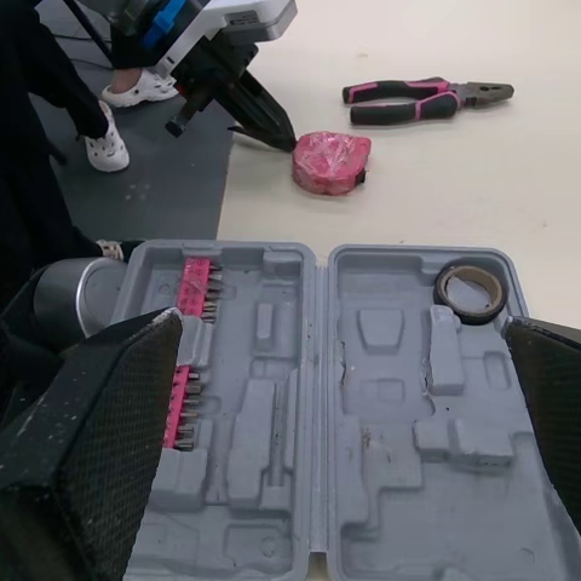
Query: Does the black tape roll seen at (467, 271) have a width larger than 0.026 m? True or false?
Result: True
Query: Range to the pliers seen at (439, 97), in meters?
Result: 0.411 m
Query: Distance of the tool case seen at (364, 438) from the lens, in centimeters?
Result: 24.9 cm
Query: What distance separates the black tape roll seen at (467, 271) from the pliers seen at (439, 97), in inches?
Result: 7.5 in
